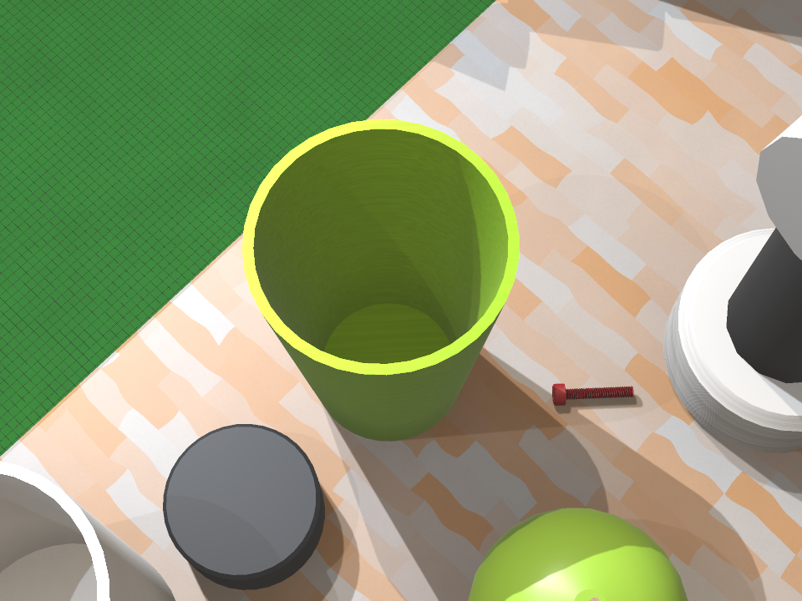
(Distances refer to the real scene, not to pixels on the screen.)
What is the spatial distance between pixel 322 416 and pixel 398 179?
10.4cm

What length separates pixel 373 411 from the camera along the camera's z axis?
39.2 cm

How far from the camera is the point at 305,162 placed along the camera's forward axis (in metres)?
0.363

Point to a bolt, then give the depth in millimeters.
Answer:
[587, 393], 448 millimeters

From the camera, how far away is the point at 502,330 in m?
0.461

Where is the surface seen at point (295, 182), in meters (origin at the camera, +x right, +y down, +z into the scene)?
(-0.030, -0.033, 0.367)

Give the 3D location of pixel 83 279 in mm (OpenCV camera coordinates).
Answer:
(-318, -21, 1304)

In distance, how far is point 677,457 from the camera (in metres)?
0.445

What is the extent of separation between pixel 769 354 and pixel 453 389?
0.099 m

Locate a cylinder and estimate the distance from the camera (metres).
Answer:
(244,507), 0.414 metres

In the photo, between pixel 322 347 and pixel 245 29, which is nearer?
pixel 322 347

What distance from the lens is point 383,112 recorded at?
19.37 inches

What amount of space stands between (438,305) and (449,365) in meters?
0.097

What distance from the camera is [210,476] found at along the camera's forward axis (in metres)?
0.418

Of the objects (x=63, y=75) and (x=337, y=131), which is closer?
(x=337, y=131)

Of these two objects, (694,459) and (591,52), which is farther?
(591,52)

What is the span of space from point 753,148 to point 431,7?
966 mm

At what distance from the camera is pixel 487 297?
38.2 cm

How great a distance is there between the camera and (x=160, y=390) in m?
0.455
